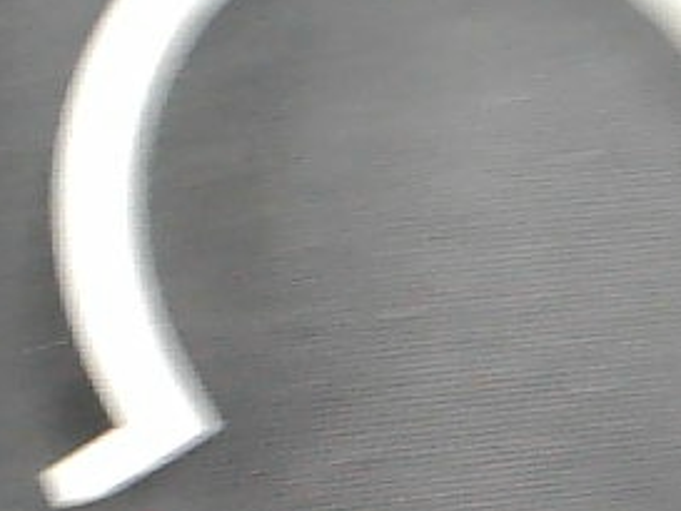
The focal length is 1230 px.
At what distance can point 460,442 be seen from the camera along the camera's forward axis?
0.266 meters

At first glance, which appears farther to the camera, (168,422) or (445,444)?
(445,444)

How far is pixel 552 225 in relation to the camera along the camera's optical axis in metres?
0.277

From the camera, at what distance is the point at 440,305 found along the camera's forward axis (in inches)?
10.61

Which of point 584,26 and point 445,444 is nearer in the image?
point 445,444

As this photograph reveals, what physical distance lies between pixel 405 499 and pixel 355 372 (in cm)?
2.9

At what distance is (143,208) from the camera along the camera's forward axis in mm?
263

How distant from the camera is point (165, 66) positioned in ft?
0.869

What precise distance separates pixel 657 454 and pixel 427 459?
2.06 inches

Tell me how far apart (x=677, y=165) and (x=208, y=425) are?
122mm

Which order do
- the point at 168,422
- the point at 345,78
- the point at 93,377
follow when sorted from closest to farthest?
the point at 168,422 < the point at 93,377 < the point at 345,78

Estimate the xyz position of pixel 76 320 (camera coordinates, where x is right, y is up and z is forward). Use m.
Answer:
(-0.055, -0.013, 0.255)

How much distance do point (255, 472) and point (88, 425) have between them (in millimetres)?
36

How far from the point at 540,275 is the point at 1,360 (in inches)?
4.60

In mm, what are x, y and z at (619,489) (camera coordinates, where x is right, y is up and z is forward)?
(62, -52, 270)

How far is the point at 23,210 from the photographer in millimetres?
258

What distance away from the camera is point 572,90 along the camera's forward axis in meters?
0.283

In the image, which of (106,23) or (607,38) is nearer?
(106,23)

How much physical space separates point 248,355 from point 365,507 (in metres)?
0.041

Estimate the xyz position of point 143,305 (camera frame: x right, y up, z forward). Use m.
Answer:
(-0.038, -0.010, 0.239)

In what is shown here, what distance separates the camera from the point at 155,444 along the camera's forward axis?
22.8 centimetres

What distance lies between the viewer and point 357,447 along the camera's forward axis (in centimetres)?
26.2

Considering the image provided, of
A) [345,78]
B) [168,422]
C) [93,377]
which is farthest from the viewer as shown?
[345,78]
